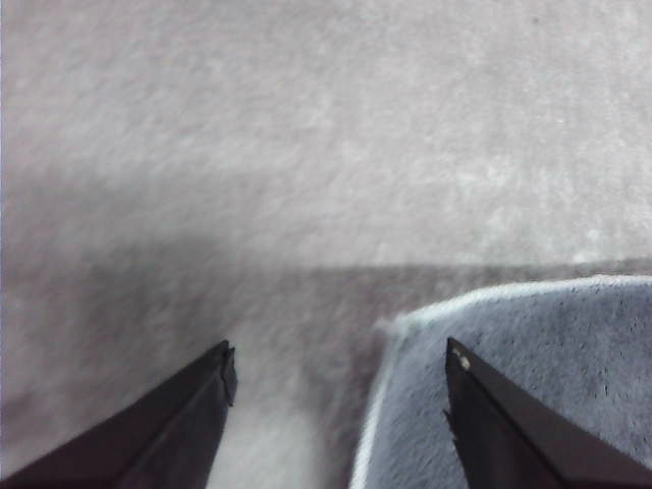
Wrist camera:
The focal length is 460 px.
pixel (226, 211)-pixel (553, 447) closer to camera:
pixel (553, 447)
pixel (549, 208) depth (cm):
21.0
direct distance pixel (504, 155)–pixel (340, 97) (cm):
8.2
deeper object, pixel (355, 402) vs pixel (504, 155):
pixel (504, 155)
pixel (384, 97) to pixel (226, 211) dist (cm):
7.4
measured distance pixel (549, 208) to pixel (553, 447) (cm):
15.4
